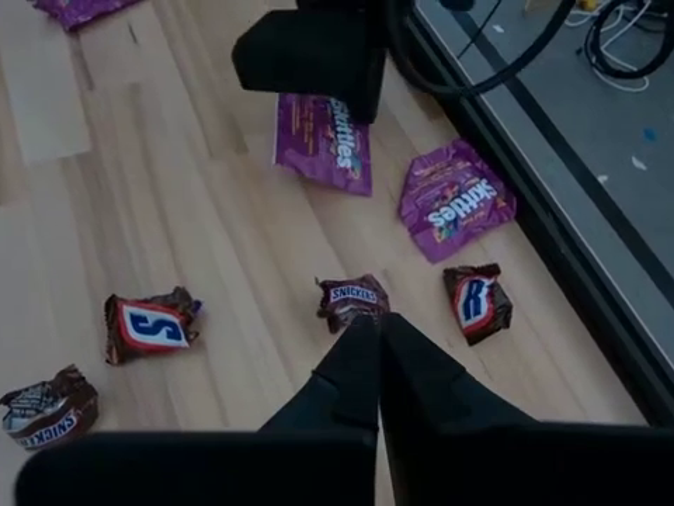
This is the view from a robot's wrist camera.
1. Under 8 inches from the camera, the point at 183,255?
no
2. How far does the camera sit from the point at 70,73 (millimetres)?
Looks like 316 millimetres.
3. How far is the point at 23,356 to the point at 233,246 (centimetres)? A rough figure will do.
Looks like 13 centimetres.
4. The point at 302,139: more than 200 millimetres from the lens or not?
yes
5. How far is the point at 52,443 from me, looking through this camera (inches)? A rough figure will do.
About 8 inches from the camera.
